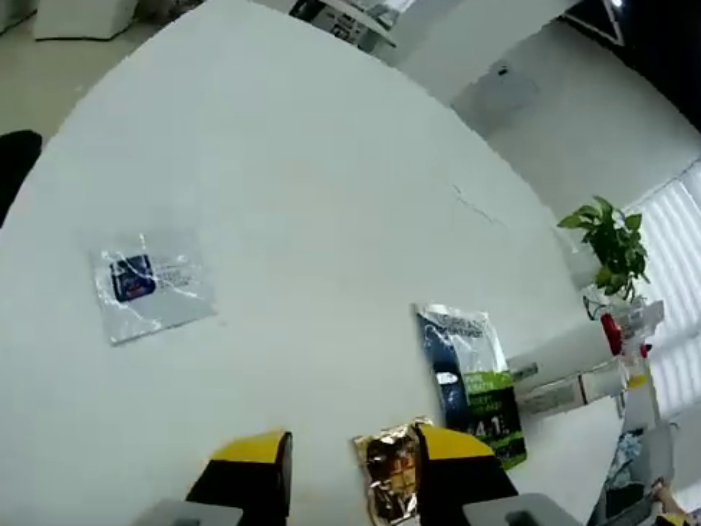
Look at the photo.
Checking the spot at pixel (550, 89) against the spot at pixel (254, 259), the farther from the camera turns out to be the spot at pixel (550, 89).
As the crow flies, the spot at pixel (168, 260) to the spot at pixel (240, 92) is 21.1 cm.
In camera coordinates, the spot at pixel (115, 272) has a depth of 12.1 cm.
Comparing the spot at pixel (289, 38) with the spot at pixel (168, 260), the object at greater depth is the spot at pixel (289, 38).
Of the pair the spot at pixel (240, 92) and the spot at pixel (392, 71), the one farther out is the spot at pixel (392, 71).
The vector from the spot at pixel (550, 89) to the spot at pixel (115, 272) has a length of 355.8 cm.
